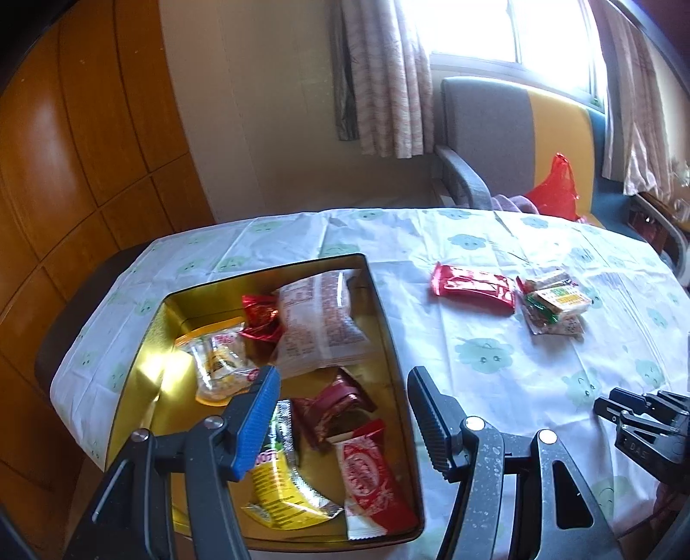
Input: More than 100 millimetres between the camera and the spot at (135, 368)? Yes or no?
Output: Yes
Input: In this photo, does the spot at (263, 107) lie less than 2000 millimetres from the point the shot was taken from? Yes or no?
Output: Yes
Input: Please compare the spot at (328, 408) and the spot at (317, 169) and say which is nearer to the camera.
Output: The spot at (328, 408)
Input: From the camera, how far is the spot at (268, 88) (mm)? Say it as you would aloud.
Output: One thousand twenty-two millimetres
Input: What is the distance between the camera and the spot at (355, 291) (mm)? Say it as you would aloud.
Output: Two hundred seventy-five millimetres
